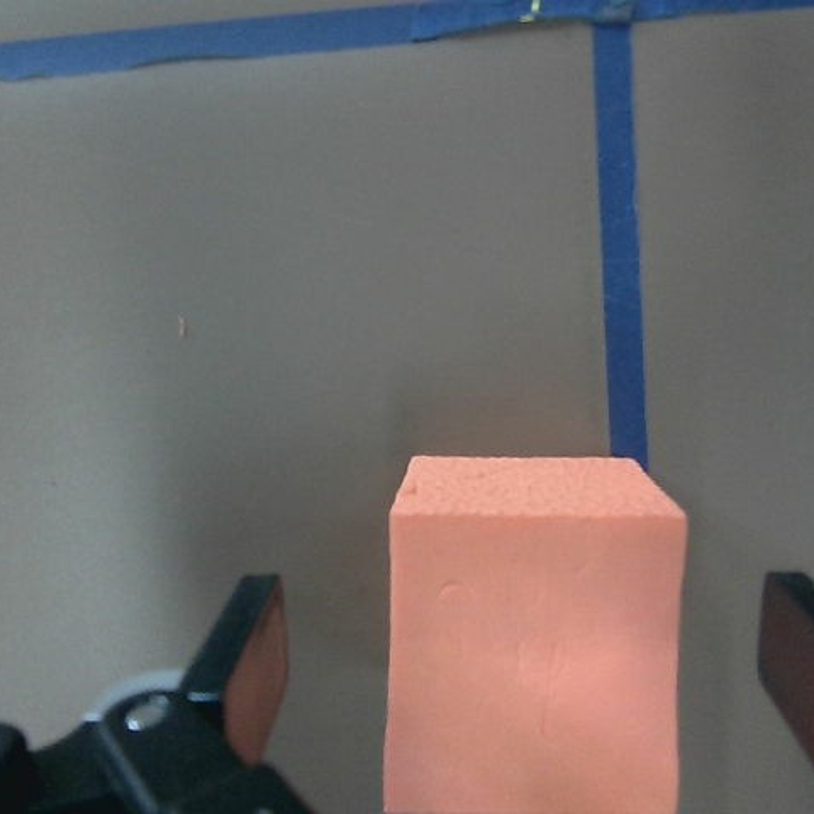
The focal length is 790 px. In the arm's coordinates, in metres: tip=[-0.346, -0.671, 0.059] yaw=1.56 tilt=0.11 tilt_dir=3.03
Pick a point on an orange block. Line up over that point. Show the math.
Orange block: at (538, 567)
Where the gripper would land: (520, 597)
Offset right in the picture ~ 0.003 m
Offset up in the picture ~ 0.008 m
Picture right, in the arm's axes = (cos(yaw), sin(yaw)) = (cos(1.56), sin(1.56)) = (0.011, 1.000)
Picture up, in the arm's axes = (-sin(yaw), cos(yaw)) = (-1.000, 0.011)
Move = offset right * picture right + offset up * picture up = 0.003 * (0.011, 1.000) + 0.008 * (-1.000, 0.011) = (-0.008, 0.003) m
New position = tip + move = (-0.346, -0.671) + (-0.008, 0.003) = (-0.354, -0.668) m
Length of the move = sqrt((-0.008)**2 + 0.003**2) = 0.009 m
Lined up before moving (within 0.02 m)? 0.009 < 0.02, so yes
